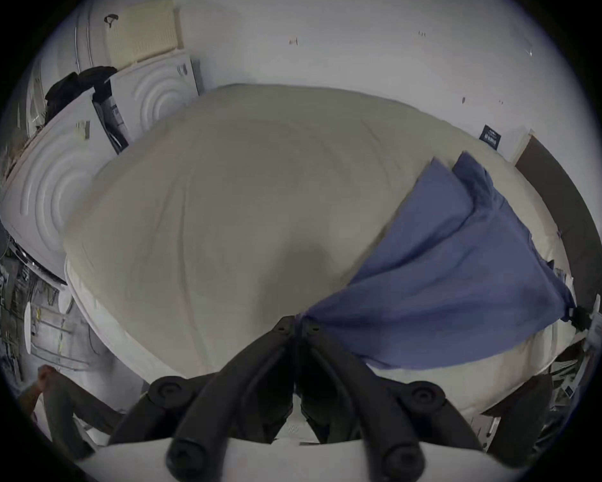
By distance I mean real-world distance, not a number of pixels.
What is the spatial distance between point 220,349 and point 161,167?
37.6cm

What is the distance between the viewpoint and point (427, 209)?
0.726 ft

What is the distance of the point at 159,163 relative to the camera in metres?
0.304

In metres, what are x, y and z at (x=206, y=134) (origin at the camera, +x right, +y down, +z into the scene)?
(-0.231, -0.262, 0.357)

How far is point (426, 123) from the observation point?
1.710 ft

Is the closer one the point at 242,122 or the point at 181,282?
the point at 181,282

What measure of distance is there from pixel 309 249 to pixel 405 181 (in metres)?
0.216

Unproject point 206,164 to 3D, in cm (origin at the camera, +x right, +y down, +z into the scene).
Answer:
(-17.2, -14.0, 28.5)

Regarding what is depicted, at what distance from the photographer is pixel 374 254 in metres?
0.187

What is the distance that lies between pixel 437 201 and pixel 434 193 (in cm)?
1.9

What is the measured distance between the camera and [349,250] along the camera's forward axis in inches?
7.76

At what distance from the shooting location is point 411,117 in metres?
0.524

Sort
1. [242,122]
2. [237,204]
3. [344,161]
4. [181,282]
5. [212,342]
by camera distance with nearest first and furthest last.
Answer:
[212,342] < [181,282] < [237,204] < [344,161] < [242,122]

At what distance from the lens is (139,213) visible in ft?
0.750

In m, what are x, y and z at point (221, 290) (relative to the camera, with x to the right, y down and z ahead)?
(-0.082, 0.050, 0.171)

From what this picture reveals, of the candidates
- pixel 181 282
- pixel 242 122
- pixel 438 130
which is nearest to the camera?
pixel 181 282

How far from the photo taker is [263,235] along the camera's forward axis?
0.206 meters

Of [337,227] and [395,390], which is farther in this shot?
[337,227]

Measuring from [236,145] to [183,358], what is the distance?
0.360 metres

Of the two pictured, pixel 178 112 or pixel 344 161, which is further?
pixel 178 112

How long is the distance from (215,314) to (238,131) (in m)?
0.383

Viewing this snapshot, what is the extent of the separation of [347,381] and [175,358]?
179 mm

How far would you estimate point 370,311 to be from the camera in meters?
0.149
